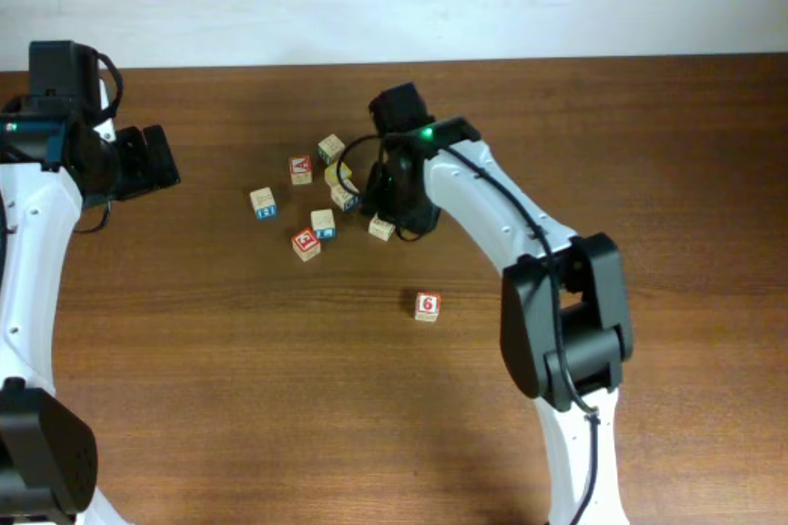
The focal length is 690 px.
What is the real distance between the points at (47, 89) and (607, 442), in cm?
58.1
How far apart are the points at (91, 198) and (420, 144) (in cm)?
34.3
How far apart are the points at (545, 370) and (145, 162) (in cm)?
44.1
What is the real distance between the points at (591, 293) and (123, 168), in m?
0.46
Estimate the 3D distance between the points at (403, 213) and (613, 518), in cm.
41.1
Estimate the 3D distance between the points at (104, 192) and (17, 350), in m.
0.27
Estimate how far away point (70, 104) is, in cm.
58.8
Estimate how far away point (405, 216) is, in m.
0.88
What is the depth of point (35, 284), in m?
0.47
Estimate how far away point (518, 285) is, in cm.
53.9
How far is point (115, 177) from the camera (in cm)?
67.6
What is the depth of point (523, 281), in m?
0.54
